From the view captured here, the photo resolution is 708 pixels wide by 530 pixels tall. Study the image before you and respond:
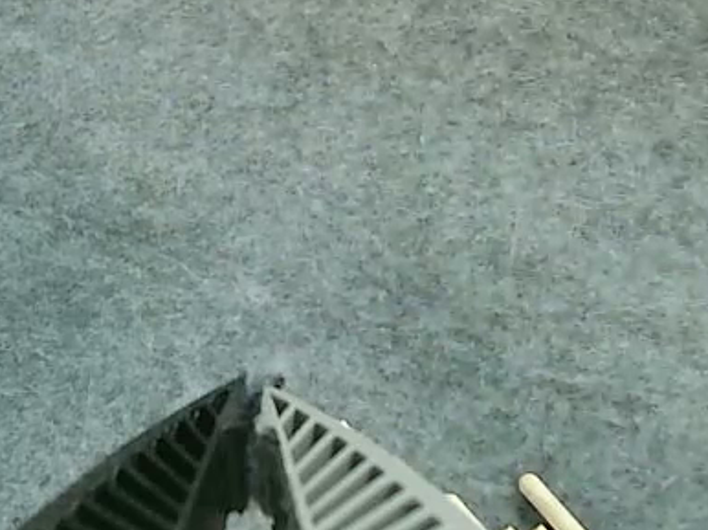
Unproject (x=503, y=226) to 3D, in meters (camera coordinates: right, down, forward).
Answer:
(0.042, -0.011, 0.238)

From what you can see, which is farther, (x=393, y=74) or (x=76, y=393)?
(x=393, y=74)

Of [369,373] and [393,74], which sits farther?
[393,74]

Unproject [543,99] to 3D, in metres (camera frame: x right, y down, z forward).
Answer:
(0.056, -0.049, 0.256)

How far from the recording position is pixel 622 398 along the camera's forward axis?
0.221 m

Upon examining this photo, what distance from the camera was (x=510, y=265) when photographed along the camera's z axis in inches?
9.18

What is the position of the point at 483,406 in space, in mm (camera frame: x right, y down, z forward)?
(33, 36, 217)

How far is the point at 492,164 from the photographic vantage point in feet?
0.805

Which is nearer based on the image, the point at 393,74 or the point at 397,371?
the point at 397,371

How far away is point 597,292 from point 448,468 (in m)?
0.064

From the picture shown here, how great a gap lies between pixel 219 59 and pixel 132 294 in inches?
3.16

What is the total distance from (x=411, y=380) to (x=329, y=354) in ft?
0.074

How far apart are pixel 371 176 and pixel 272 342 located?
0.057m

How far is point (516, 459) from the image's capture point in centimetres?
21.2

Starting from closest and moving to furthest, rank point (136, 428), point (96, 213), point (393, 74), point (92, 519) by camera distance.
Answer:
point (92, 519) → point (136, 428) → point (96, 213) → point (393, 74)

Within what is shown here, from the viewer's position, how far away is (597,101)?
257mm

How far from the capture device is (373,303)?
0.739 ft

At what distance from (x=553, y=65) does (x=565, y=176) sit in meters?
0.039

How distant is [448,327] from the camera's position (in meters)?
0.224

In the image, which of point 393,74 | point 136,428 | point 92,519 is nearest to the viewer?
point 92,519

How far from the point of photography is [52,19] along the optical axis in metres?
0.255

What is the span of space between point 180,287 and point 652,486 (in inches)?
5.13

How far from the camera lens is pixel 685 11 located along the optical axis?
273 mm
